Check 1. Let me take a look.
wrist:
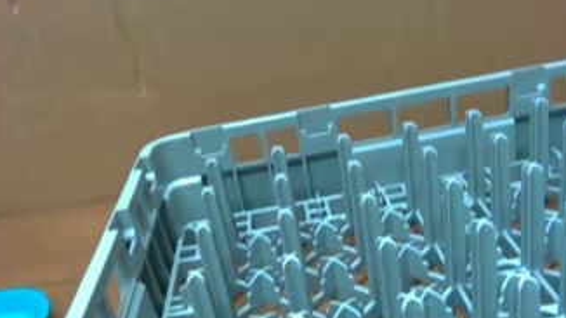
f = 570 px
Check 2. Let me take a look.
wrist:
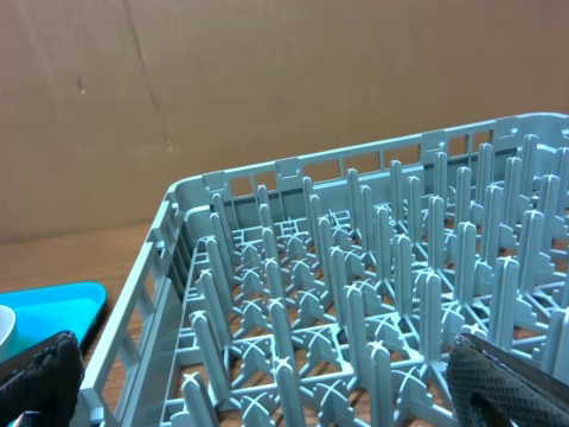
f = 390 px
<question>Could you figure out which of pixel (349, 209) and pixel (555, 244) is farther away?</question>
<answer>pixel (349, 209)</answer>
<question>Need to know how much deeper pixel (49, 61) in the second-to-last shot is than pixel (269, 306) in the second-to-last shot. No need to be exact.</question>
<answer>around 18 cm</answer>
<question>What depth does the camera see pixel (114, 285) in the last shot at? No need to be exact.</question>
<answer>around 48 cm</answer>
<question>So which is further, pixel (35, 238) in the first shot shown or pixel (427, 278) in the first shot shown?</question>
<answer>pixel (35, 238) in the first shot shown</answer>
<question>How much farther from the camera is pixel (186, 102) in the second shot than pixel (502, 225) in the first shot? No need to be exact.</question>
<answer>14 cm</answer>
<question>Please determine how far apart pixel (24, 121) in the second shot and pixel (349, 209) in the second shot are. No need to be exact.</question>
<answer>around 51 cm</answer>
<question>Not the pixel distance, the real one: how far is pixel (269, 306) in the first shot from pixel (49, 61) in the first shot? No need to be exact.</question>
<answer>around 36 cm</answer>
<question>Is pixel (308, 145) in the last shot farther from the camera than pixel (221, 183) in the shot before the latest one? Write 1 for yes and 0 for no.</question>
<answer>1</answer>
